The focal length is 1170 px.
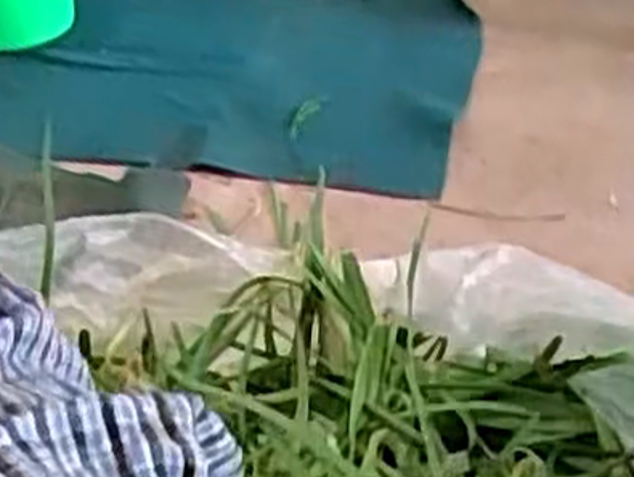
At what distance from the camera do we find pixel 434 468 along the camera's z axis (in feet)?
2.036

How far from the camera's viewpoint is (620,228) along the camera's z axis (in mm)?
1137

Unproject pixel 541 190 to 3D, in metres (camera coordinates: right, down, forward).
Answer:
(0.228, -0.049, 1.171)

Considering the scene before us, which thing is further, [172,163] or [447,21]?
[447,21]

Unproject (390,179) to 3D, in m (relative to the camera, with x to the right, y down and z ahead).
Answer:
(0.077, -0.061, 1.202)

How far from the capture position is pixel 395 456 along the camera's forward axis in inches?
25.39

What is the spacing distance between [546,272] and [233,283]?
0.648 feet

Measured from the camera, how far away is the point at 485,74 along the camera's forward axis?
1.373 meters

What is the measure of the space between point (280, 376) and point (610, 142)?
636 mm

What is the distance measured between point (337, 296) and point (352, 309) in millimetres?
12

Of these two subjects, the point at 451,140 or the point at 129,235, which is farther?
the point at 451,140

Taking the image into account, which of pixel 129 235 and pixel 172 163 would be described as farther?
pixel 172 163

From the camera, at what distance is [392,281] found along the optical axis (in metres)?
0.725

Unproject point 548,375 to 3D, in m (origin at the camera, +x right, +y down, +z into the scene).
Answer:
(0.137, 0.081, 0.685)

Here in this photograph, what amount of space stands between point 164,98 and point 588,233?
1.843 feet

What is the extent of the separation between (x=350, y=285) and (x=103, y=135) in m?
0.761

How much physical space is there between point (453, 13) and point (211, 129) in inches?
14.58

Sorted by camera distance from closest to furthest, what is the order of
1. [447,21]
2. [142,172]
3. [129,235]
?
[129,235]
[142,172]
[447,21]

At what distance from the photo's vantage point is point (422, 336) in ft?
2.454

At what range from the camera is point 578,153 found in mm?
1224

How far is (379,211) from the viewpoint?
3.966ft

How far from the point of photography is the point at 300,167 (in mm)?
1244

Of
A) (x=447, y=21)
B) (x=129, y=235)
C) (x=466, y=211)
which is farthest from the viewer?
(x=447, y=21)
